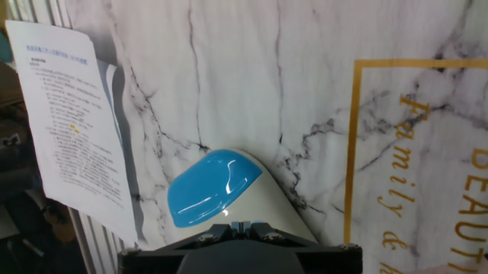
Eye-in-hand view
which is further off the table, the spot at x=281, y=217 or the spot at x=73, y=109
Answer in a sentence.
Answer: Of the spot at x=281, y=217 and the spot at x=73, y=109, the spot at x=281, y=217 is higher.
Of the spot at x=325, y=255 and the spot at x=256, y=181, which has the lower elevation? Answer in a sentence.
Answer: Of the spot at x=325, y=255 and the spot at x=256, y=181, the spot at x=256, y=181 is lower.
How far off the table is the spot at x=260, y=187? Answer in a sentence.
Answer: Measured up from the table, the spot at x=260, y=187 is at 2.1 cm.
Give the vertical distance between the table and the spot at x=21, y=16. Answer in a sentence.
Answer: The spot at x=21, y=16 is 0.0 cm above the table.
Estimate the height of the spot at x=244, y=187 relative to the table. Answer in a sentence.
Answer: Measured up from the table, the spot at x=244, y=187 is at 2.6 cm.
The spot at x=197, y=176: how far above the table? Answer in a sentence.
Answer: Measured up from the table, the spot at x=197, y=176 is at 2.5 cm.
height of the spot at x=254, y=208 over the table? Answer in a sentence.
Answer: The spot at x=254, y=208 is 2.9 cm above the table.
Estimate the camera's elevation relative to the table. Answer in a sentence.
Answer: The camera is 23.2 cm above the table.
